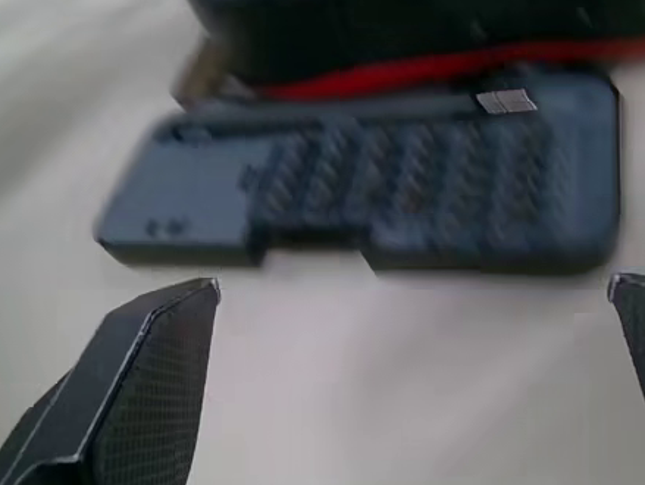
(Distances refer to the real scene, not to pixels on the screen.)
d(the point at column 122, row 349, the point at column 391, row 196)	15.2 centimetres
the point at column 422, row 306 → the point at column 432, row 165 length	5.3 centimetres
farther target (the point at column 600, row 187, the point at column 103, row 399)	the point at column 600, row 187
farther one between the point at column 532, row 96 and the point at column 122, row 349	the point at column 532, row 96
